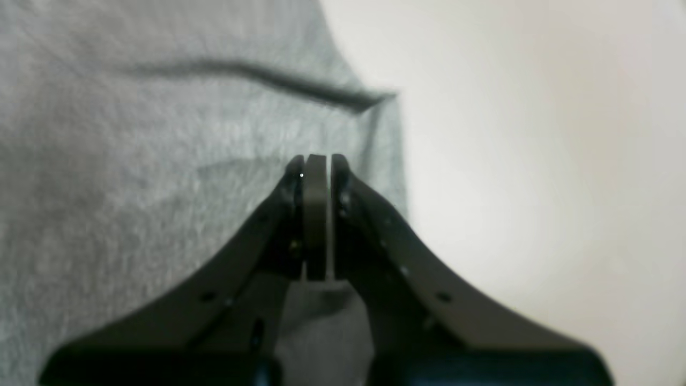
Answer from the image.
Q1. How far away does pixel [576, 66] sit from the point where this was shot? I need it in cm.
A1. approx. 17.7 centimetres

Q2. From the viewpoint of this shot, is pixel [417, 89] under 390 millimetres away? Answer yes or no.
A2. yes

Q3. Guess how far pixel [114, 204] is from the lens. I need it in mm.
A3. approx. 141 millimetres

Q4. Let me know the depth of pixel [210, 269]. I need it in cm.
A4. approx. 6.7 centimetres

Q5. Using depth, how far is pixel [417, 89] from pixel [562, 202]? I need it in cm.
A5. approx. 10.9 centimetres

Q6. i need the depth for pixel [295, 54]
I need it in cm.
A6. approx. 15.2 centimetres

